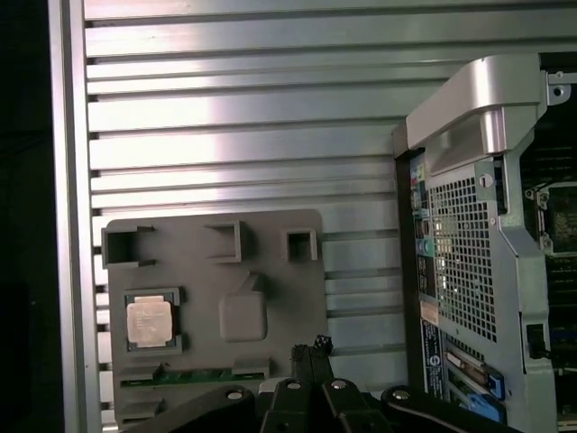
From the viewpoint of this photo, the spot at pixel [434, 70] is 38cm away.
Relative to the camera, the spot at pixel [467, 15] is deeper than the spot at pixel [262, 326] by 16cm.
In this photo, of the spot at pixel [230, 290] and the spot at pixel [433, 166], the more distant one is the spot at pixel [230, 290].
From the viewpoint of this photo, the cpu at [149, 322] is 34cm away.
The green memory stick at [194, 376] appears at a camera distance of 35cm.
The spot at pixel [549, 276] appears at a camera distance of 35cm.
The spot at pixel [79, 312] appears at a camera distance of 37cm.
